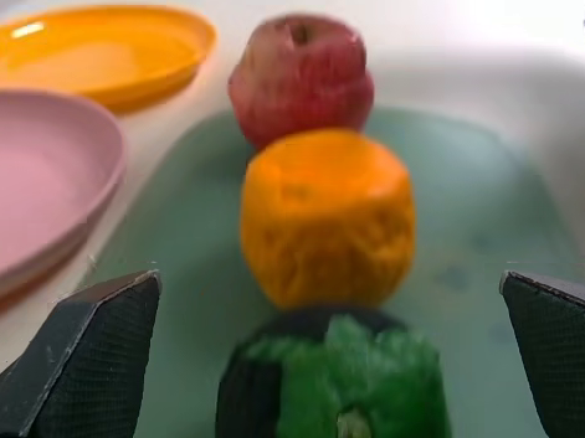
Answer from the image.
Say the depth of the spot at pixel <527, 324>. 91 mm
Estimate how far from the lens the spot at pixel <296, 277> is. 160 mm
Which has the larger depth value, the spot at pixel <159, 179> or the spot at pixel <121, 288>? The spot at pixel <159, 179>
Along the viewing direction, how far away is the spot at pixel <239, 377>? 111 mm
